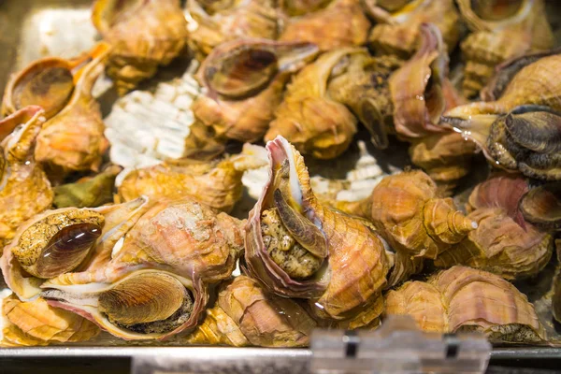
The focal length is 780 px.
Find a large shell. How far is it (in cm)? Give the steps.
Position in the image: (172, 245)
Edges: (45, 284), (241, 228)
Apparent span = √((241 - 45)² + (284 - 228)²) = 204 px
Actual span ≈ 11.9 cm
Distance = focal length · actual span / apparent span = 780 · 11.9 / 204 = 45.5 cm
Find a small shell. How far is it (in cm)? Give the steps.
Position in the image: (342, 249)
Edges: (267, 144), (370, 322)
Apparent span = √((370 - 267)² + (322 - 144)²) = 206 px
Actual span ≈ 11.5 cm
Distance = focal length · actual span / apparent span = 780 · 11.5 / 206 = 43.5 cm
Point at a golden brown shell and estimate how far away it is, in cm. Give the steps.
Position in the image: (468, 306)
Edges: (388, 293), (538, 319)
Apparent span = √((538 - 388)² + (319 - 293)²) = 152 px
Actual span ≈ 8.7 cm
Distance = focal length · actual span / apparent span = 780 · 8.7 / 152 = 44.6 cm
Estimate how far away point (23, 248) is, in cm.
44.9
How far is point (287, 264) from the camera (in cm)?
42.7
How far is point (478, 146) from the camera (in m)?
0.516
